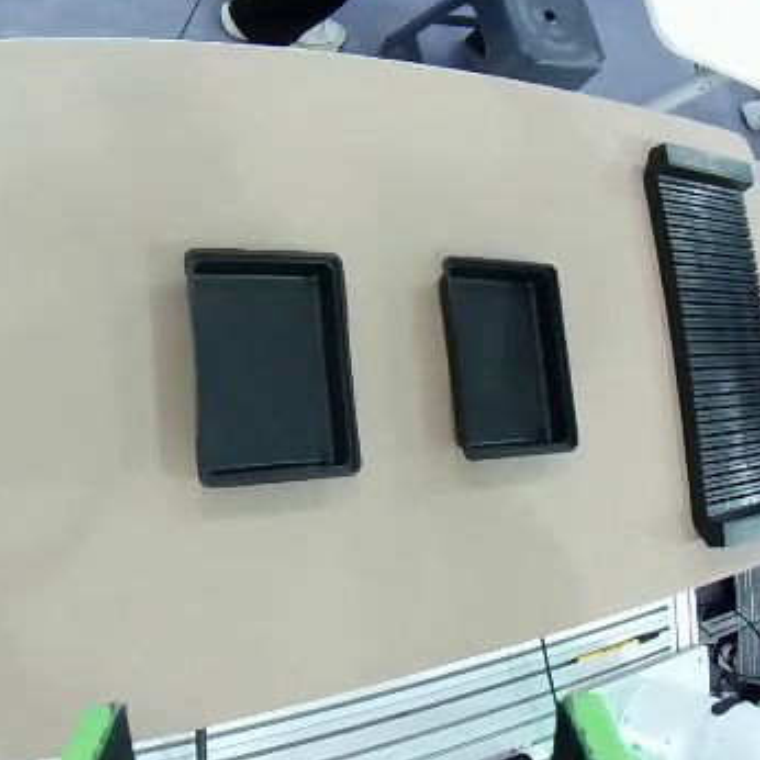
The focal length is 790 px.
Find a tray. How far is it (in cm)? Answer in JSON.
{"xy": [277, 414], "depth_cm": 66.1}
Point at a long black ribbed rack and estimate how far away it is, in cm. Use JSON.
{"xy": [734, 457], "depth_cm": 88.1}
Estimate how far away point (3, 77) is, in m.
0.56
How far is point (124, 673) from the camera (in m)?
0.60
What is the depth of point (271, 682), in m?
0.65
